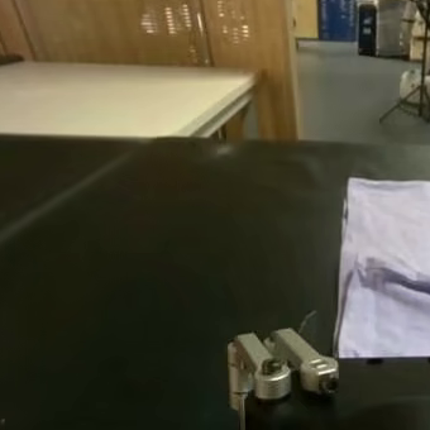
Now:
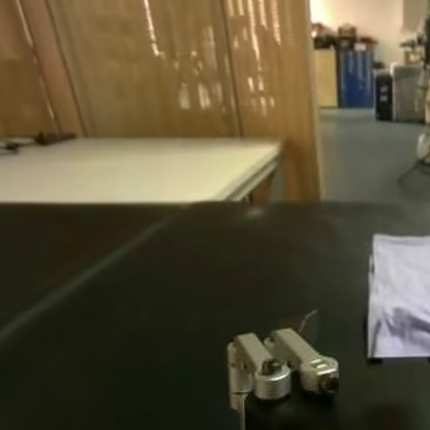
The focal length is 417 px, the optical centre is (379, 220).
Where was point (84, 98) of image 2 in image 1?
[29, 14]
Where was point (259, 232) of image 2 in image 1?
[227, 172]
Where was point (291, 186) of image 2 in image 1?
[266, 123]
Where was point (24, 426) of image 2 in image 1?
out of view
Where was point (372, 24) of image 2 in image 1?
out of view
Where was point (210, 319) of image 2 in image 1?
[171, 266]
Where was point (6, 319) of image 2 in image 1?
out of view
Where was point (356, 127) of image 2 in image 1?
[336, 61]
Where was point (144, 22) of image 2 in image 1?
out of view
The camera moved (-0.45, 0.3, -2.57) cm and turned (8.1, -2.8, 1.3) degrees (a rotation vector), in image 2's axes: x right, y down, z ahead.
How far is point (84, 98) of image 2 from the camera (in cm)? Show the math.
Match in image 1: (29, 14)
Lens distortion: too large to triangulate
Estimated depth ~ 132.4 cm
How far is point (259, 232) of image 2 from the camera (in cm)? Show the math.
Match in image 1: (227, 172)
Lens distortion: small
Without the rotation = (227, 172) rotated by (-8.1, 2.8, -1.3) degrees = (250, 235)
Shift in x = 250 - 259 = -9 px, too small to triangulate
Estimated depth ~ 54.8 cm
